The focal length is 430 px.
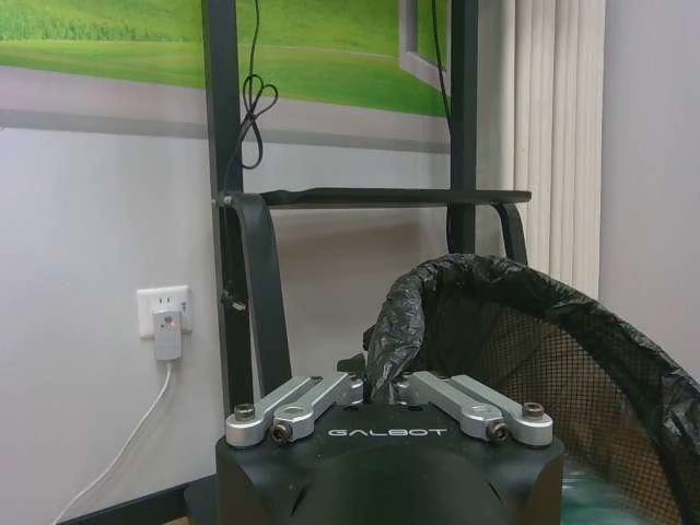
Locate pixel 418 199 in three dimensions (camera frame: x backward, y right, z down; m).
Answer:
(-0.638, 0.099, -0.102)

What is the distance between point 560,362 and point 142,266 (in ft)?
2.19

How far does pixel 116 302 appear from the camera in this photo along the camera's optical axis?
0.72 meters

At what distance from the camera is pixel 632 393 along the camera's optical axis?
274 millimetres

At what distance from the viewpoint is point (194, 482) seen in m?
0.80

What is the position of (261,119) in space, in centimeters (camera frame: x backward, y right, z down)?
(-80.9, -16.8, -28.1)

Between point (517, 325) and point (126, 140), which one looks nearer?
point (517, 325)

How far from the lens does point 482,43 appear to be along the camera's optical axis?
0.98 meters

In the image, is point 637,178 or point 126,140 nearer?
point 126,140

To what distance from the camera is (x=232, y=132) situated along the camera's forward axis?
0.65 metres

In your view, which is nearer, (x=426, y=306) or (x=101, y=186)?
(x=426, y=306)

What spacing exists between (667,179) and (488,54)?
0.54 m

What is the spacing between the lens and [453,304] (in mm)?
276

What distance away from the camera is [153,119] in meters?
0.72

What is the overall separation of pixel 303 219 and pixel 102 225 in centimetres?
35.6

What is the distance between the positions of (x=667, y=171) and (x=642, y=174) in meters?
0.05

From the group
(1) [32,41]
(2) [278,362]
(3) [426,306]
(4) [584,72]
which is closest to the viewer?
(3) [426,306]

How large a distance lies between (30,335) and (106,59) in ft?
1.47

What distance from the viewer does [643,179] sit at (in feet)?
3.53

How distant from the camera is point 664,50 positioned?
1.01m

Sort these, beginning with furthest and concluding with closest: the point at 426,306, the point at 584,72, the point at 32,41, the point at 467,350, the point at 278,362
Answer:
the point at 584,72
the point at 32,41
the point at 278,362
the point at 467,350
the point at 426,306

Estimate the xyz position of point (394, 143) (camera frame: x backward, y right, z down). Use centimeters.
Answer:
(-96.8, 9.6, -28.1)

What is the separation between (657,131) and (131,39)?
1.16m
